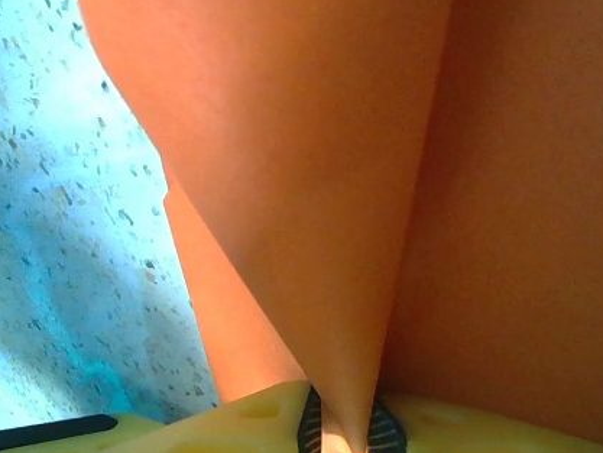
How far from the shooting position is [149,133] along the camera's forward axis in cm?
7.6

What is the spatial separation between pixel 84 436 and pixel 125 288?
35mm

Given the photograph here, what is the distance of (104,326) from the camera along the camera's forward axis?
148 millimetres

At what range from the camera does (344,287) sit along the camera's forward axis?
2.80 inches

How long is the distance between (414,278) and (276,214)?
2.0 centimetres

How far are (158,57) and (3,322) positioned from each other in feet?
0.548

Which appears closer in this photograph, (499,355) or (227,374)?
(499,355)

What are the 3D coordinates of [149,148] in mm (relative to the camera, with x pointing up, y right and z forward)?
(14, -27, 101)

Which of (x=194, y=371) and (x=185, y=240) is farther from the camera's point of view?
(x=194, y=371)

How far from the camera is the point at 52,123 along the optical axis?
12.0 cm

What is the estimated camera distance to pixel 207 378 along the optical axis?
125 mm

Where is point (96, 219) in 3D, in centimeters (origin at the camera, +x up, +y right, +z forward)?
(0.2, -4.4, 12.6)

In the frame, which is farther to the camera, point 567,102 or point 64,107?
point 64,107

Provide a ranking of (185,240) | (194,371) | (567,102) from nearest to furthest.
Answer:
(567,102)
(185,240)
(194,371)

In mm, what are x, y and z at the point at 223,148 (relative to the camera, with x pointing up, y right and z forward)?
(9, -9, 69)

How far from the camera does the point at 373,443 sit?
3.26 inches

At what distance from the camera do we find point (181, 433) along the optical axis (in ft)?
0.241

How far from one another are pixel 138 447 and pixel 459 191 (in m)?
0.049

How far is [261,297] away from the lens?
79 millimetres

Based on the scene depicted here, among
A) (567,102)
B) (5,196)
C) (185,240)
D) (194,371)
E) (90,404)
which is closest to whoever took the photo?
(567,102)

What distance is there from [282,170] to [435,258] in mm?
22

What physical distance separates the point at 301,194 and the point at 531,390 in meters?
0.038

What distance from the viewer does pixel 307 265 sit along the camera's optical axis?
7.1 cm
